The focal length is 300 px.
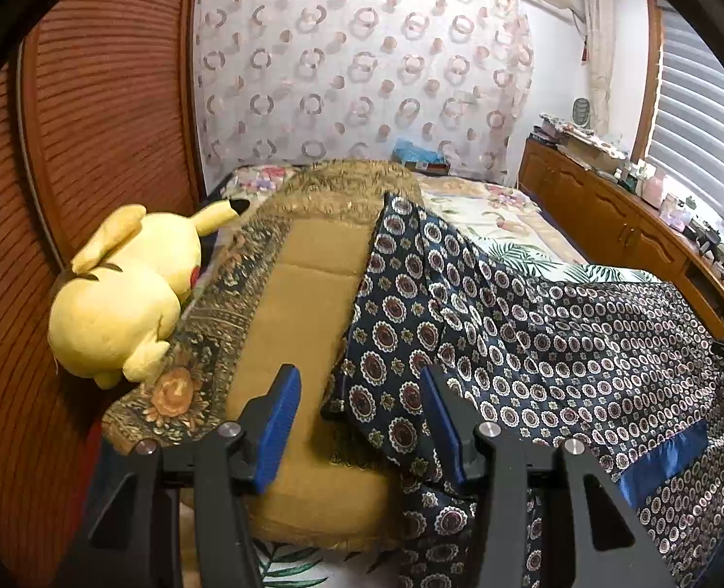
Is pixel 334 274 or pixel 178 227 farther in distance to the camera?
pixel 178 227

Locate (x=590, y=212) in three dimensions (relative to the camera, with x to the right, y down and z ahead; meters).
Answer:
(1.332, -0.481, 1.310)

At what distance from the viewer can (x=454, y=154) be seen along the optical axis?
1841 mm

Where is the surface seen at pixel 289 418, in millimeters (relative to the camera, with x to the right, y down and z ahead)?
(-25, 44, 97)

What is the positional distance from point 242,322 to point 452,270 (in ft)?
0.465

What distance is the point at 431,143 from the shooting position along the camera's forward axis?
179.6 cm

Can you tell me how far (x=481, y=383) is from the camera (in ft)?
0.554

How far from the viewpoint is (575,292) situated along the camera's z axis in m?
0.263

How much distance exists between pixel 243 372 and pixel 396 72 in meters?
1.988

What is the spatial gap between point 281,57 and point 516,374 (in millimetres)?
1974

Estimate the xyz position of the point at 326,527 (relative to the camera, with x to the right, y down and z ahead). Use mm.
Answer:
(-15, 99, 97)

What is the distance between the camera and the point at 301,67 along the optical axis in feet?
4.590

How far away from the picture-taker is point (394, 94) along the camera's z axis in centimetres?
158.3

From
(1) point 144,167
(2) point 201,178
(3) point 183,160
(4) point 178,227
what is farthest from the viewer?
(2) point 201,178

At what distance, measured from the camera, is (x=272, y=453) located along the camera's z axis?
0.074 m

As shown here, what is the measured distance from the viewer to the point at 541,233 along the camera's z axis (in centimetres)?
103.2

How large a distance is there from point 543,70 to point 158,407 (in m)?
2.568

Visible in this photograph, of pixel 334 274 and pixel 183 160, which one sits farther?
pixel 183 160

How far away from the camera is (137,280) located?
37.7 cm

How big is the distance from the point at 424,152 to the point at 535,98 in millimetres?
1026

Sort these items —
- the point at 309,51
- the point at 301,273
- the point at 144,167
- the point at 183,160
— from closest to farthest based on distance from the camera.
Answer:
the point at 301,273 < the point at 144,167 < the point at 183,160 < the point at 309,51

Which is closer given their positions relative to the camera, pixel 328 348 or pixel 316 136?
pixel 328 348

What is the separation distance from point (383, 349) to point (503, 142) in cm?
222.7
